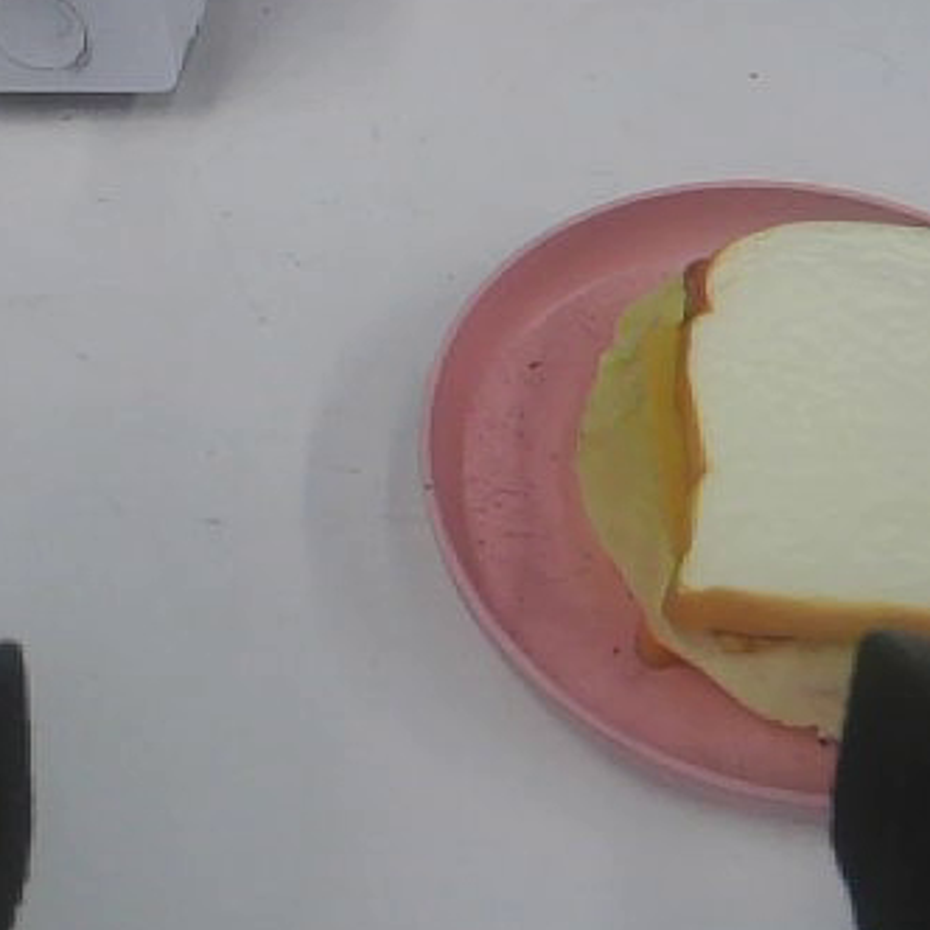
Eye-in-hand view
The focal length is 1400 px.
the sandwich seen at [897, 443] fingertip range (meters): 0.277
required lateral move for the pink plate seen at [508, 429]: right
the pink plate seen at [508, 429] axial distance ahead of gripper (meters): 0.297
